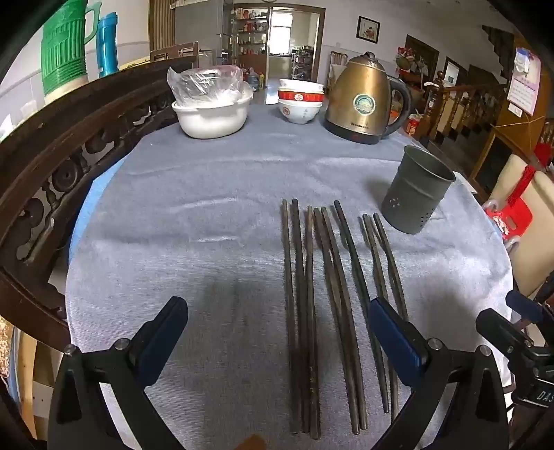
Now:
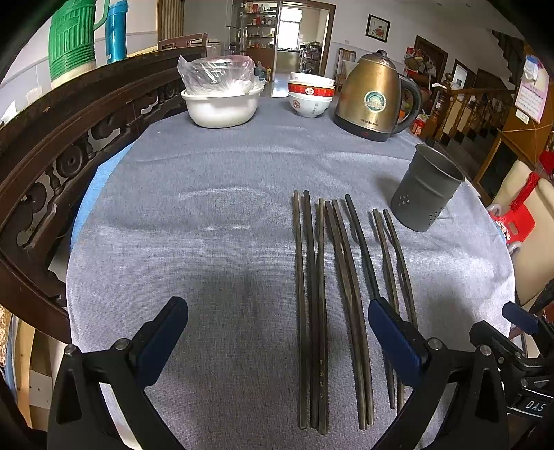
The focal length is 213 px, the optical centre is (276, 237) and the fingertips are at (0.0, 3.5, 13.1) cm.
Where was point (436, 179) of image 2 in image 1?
[425, 180]
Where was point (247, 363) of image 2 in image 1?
[238, 371]
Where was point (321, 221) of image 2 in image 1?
[310, 228]
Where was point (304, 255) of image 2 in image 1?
[293, 264]
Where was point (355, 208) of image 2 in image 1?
[344, 214]
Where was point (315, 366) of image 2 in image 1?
[305, 373]
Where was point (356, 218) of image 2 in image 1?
[345, 224]
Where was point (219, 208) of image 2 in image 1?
[210, 219]
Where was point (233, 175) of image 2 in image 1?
[223, 185]
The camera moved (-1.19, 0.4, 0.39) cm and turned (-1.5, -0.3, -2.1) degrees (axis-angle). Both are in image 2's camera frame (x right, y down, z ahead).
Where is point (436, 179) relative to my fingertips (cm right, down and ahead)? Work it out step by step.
Same point in image 1: (425, 180)
Lens distortion: too large to triangulate
Depth by eye: about 21.6 cm
Right of the camera: about 21.2 cm
Down from the camera: about -7.7 cm
Offset = (right, down, depth) - fingertips = (21.2, -7.7, 21.6) - (0.0, 3.5, 13.1) = (21.2, -11.2, 8.5) cm
Is that point where the fingertips would close? no
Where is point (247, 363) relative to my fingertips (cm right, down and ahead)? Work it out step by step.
Same point in image 1: (238, 371)
Lens distortion: too large to triangulate
Depth by eye: about 16.0 cm
Right of the camera: about -2.5 cm
Down from the camera: about 11.0 cm
Offset = (right, down, depth) - fingertips = (-2.5, 11.0, 16.0) - (0.0, 3.5, 13.1) = (-2.5, 7.5, 2.9) cm
Is that point where the fingertips would close? no
